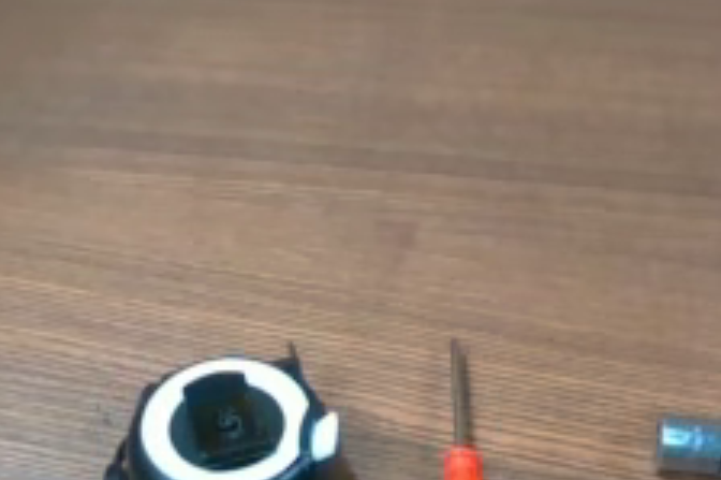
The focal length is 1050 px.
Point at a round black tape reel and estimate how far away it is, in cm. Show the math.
Pixel: (236, 433)
Edges: (127, 465), (329, 465)
Apparent size = 329 - 127 = 202 px
Physical size ≈ 5.2 cm
Depth = focal length * physical size / apparent size = 1050 * 5.2 / 202 = 27.0 cm
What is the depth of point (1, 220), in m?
0.402
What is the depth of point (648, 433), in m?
0.306
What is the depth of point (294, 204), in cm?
40.1
